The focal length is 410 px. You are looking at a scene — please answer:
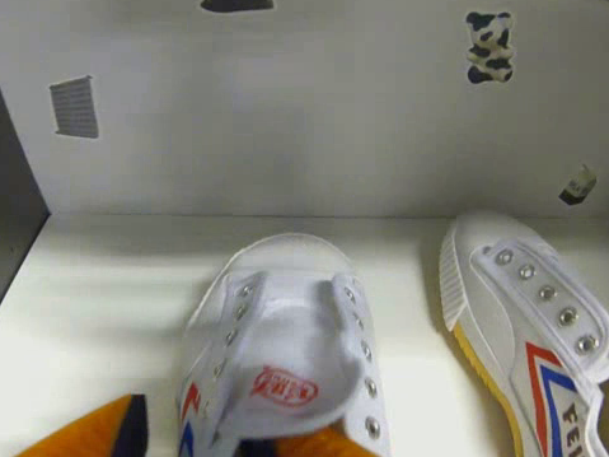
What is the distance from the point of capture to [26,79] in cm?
17.8

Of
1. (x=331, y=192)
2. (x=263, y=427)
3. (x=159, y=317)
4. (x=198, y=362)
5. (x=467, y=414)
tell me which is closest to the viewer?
(x=263, y=427)

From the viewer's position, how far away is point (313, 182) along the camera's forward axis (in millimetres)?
259

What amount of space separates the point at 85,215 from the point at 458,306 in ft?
0.834

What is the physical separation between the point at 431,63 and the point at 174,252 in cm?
20.3

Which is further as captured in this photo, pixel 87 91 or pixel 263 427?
pixel 87 91

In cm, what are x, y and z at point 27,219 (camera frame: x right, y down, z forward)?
(-18.3, -0.5, 22.5)

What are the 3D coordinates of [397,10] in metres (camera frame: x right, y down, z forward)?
(0.056, -0.122, 0.178)

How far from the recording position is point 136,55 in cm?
18.1

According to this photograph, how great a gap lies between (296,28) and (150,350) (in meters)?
0.204

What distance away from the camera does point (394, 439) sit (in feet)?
0.558

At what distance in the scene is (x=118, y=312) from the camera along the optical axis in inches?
8.26

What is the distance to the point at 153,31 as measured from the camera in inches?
6.81

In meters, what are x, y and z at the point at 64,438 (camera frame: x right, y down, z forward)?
(-0.070, 0.079, 0.096)

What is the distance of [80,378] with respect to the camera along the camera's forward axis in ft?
0.570

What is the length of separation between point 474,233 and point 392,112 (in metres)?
0.092

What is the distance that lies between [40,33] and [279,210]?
0.196 meters

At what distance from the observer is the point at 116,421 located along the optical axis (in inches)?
4.50

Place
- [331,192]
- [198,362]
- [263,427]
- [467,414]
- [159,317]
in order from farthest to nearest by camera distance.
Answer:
1. [331,192]
2. [159,317]
3. [467,414]
4. [198,362]
5. [263,427]

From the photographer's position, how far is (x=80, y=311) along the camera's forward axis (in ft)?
0.674

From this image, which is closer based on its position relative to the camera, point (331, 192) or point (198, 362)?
point (198, 362)

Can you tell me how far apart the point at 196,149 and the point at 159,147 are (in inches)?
0.90

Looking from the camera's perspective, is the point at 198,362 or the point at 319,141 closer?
the point at 198,362
